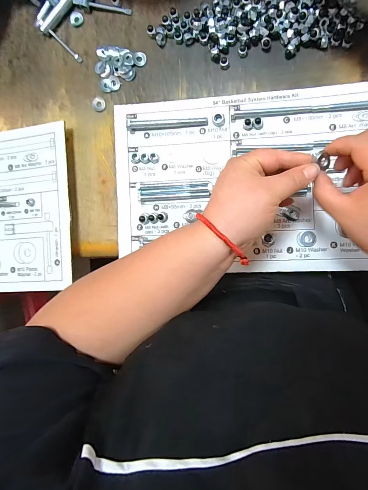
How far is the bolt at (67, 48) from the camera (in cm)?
40.0
